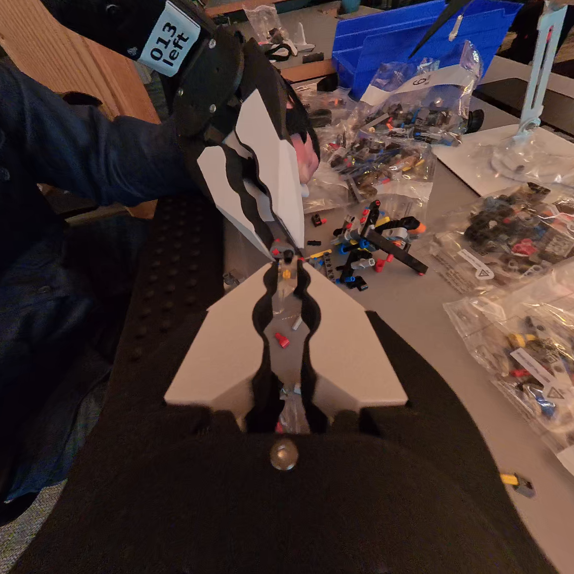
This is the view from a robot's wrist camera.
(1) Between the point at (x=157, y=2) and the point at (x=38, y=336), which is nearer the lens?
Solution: the point at (x=157, y=2)
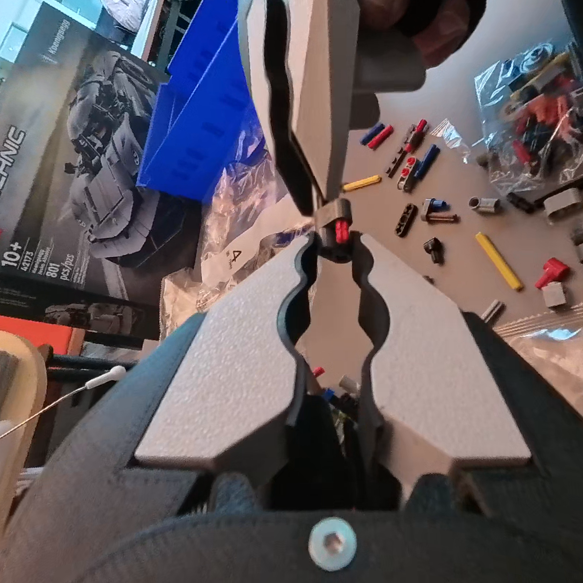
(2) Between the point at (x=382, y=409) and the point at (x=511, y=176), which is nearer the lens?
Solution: the point at (x=382, y=409)
